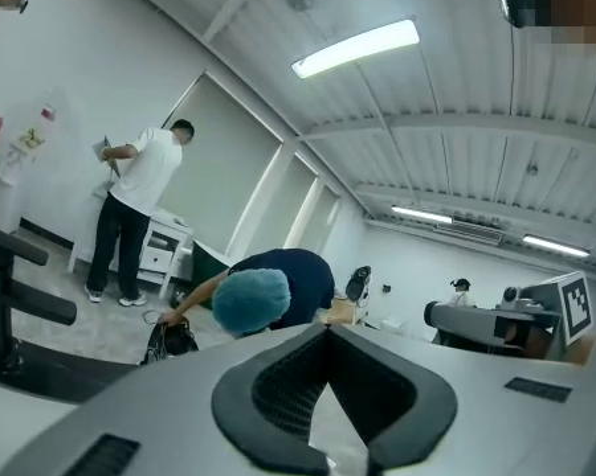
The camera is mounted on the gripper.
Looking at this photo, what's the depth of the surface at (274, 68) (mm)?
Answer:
2109
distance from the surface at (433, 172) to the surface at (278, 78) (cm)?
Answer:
273.9
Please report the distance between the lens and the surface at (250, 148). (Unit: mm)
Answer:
3020
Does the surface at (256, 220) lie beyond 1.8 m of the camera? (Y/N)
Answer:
Y
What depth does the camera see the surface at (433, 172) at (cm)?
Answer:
261.9
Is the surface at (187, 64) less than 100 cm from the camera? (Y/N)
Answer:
N
